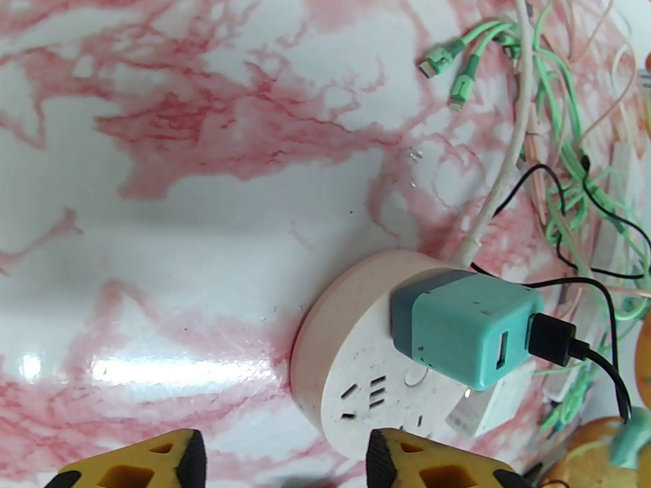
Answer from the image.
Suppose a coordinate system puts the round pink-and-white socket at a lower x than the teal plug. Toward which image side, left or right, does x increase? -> right
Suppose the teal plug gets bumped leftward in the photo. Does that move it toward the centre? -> yes
